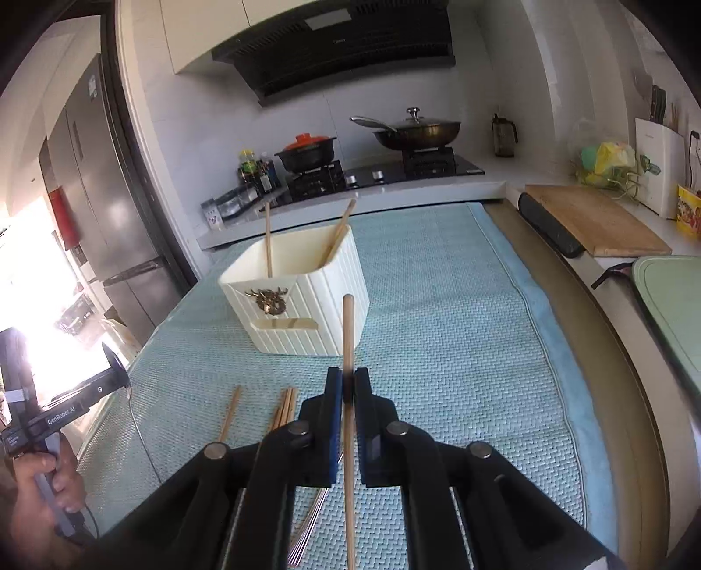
> Need the camera-distance difference: the wok near (416, 130) minus the wooden chopstick near (348, 333). I need it in cm. Round it. Leave out the unit.
55
> Which is closer to the camera if you compare pixel (203, 316) and the cream utensil holder near (302, 302)?
cream utensil holder near (302, 302)
> The red-lidded pot near (306, 153) is how far from the camera in cm? Round it. Leave out the unit.
85
> Estimate, in the real 3D scene, the distance from the wok near (416, 130) to pixel (427, 336). I need it in cm. Round it. Leave out the unit.
69
> Estimate the camera's range to pixel (427, 336). I need it in cm. Round it. Leave out the unit.
32
> What distance separates pixel (273, 363) from the camera in cm? Round it. Leave out the unit.
36
> Tell me the distance from the viewpoint to pixel (495, 98). I need it in cm. Round it. Leave out the unit.
79
> depth of pixel (441, 504)
I need it in cm. Round it. Leave out the unit.
4
